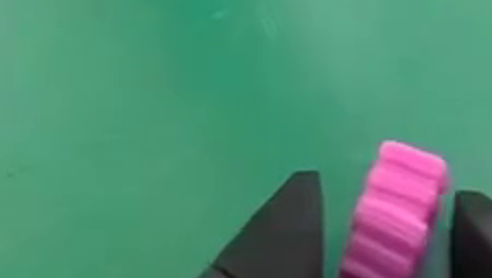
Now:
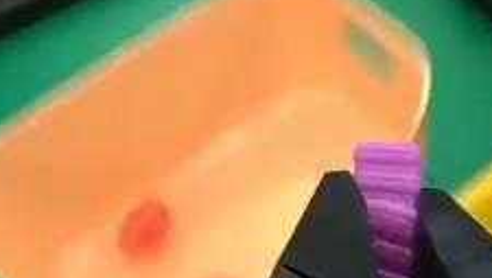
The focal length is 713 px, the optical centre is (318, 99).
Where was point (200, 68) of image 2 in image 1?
out of view
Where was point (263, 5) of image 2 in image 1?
out of view
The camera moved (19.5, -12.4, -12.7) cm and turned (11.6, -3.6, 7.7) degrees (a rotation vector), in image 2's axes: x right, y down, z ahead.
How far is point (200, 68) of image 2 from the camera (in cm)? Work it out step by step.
Match in image 1: out of view, so can't triangulate
Depth by eye: about 27.9 cm
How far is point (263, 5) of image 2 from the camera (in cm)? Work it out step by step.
Match in image 1: out of view, so can't triangulate
Depth by eye: about 28.1 cm
